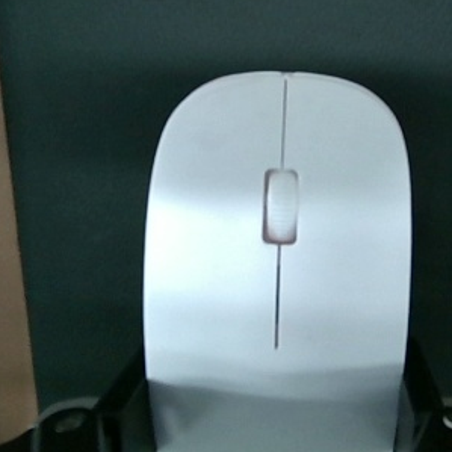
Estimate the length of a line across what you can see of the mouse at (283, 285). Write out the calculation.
True span ≈ 5.6 cm
Opposite edges: (144, 285), (408, 285)
Span in pixels = 408 − 144 = 264 px
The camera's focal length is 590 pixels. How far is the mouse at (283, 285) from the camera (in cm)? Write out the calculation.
Depth = focal length × true span ÷ span in pixels = 590 × 5.6 ÷ 264 = 12.5 cm
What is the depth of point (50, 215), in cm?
17.7
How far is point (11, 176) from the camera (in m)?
0.176
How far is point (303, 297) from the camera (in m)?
0.123
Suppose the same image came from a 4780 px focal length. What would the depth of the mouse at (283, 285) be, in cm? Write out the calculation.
Depth = focal length × true span ÷ span in pixels = 4780 × 5.6 ÷ 264 = 101.4 cm
